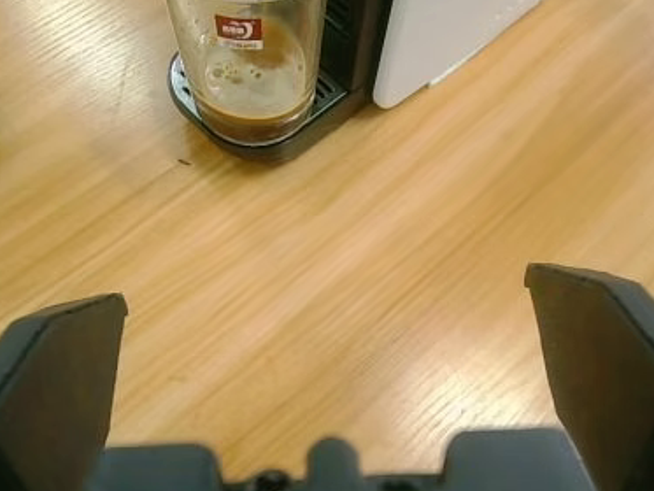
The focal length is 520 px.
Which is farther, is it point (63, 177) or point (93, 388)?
point (63, 177)

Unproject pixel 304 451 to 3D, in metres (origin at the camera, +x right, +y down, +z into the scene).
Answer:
(-0.011, 0.097, 0.235)

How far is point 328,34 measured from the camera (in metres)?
0.298

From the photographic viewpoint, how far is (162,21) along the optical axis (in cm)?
35.6

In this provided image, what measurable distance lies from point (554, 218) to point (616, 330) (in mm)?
245

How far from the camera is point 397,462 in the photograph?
0.237m

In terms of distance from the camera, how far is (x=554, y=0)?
40.3cm

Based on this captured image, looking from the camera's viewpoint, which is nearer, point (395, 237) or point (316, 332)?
point (316, 332)

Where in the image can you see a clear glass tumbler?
[244,16]

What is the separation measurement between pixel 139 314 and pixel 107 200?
0.070 meters

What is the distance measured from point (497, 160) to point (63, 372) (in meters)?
0.293

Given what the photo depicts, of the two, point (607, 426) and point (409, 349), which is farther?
point (409, 349)

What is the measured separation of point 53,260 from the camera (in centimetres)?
27.0

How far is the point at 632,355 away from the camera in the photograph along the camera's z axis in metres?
0.082

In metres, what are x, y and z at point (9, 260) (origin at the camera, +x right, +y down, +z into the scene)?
(-0.163, 0.008, 0.267)

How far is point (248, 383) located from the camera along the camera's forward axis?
0.249 metres

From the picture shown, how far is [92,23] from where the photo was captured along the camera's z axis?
0.348 meters

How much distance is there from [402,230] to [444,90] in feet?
0.354
